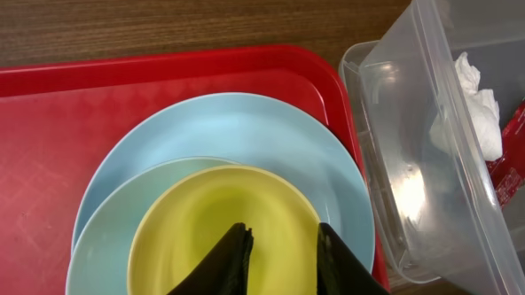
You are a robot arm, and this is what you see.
Looking down the gripper's axis, the fingertips are behind the blue plate at pixel (x=265, y=128) by 11.8 cm.
To reach the blue plate at pixel (x=265, y=128), the hand has to go left.
The gap between the jaw tips and the red tray at pixel (x=53, y=153) is about 17.7 cm.
